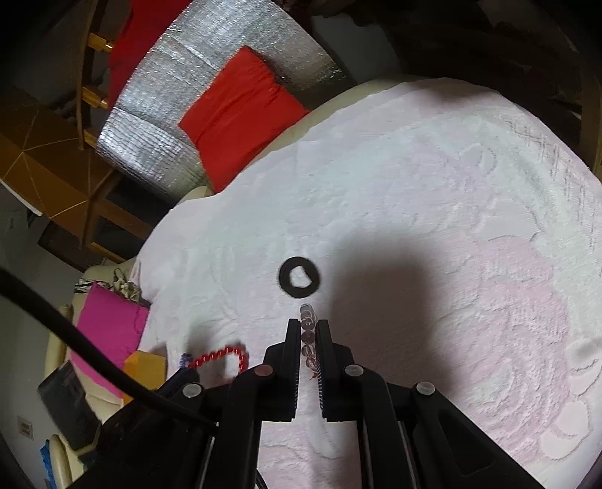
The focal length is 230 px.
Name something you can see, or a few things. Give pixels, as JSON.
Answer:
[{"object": "clear-and-pink bead bracelet", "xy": [307, 331]}, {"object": "magenta cloth", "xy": [109, 331]}]

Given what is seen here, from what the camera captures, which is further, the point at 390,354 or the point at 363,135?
the point at 363,135

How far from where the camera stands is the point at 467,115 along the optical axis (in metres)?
0.18

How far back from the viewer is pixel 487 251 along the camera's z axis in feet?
0.42

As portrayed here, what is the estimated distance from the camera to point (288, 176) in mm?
347

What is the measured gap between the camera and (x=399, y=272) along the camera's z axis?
0.560 feet

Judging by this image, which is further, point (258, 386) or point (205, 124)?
point (205, 124)

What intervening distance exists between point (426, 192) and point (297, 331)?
16.5cm

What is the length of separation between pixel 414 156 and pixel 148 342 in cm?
71.2

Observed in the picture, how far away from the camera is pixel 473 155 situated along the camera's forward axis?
15.8 centimetres

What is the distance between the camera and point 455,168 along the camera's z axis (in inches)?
6.59

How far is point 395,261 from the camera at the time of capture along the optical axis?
0.581 feet

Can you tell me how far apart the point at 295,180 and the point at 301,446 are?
13.07 inches

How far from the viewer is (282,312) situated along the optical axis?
0.763ft

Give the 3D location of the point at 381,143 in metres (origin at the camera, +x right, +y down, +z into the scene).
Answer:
(0.094, -0.150, 0.244)

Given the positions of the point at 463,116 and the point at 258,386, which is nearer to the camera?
the point at 258,386

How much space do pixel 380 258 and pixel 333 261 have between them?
1.91 inches

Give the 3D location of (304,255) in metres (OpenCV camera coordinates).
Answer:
(0.000, -0.010, 0.247)
